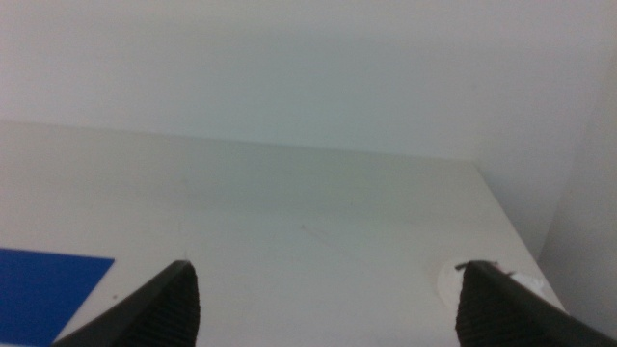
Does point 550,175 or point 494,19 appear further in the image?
point 550,175

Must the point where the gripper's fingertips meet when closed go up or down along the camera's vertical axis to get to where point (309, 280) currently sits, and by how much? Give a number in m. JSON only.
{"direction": "down", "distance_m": 0.065}

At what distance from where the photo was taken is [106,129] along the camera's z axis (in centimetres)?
65.5

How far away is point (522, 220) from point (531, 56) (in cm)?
26.5

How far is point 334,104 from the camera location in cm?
64.4

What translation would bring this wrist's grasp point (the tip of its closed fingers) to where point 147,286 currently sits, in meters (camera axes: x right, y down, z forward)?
(-0.042, -0.006, -0.022)

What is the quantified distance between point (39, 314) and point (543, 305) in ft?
1.164

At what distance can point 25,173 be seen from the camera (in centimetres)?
50.6

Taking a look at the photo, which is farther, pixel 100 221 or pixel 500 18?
pixel 500 18

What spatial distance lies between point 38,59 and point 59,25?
0.210 feet

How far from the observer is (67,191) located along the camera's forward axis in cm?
48.3

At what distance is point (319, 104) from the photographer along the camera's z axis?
25.39 inches

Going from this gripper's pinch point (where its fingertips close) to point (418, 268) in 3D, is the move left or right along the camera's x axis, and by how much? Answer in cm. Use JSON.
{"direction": "right", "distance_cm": 9.8}

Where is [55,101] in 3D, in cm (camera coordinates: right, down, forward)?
(-37.8, -10.6, 65.5)

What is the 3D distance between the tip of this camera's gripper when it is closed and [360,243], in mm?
333

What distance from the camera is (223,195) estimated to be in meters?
0.513

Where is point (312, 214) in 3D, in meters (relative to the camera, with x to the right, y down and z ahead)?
(0.005, 0.047, 0.491)

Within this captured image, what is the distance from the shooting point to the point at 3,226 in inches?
16.27

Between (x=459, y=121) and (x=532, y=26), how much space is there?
0.507 ft

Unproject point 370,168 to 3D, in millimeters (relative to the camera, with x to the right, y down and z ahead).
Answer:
(87, -6, 614)

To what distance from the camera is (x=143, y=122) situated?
0.665 metres

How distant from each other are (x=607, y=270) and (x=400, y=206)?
0.292 metres

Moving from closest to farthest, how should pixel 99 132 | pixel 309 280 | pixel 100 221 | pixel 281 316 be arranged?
pixel 281 316, pixel 309 280, pixel 100 221, pixel 99 132

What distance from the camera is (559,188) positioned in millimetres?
683

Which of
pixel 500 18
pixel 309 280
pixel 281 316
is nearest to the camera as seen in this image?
pixel 281 316

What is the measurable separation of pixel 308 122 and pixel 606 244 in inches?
17.10

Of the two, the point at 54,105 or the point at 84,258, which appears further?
the point at 54,105
